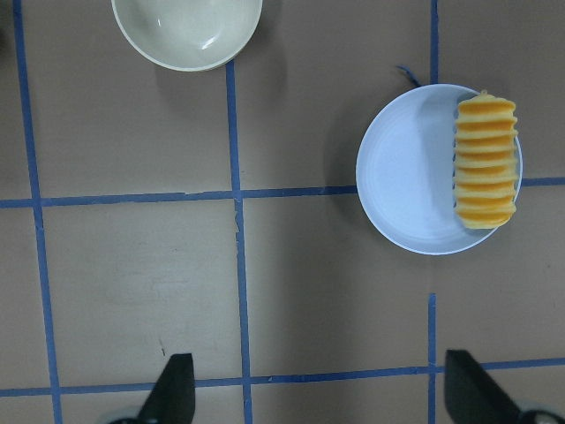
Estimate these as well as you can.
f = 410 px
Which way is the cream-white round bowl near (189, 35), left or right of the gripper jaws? Left
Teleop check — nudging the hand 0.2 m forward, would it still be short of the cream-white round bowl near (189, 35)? Yep
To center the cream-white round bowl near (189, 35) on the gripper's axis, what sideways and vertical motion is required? Left 0.125 m; up 0.226 m
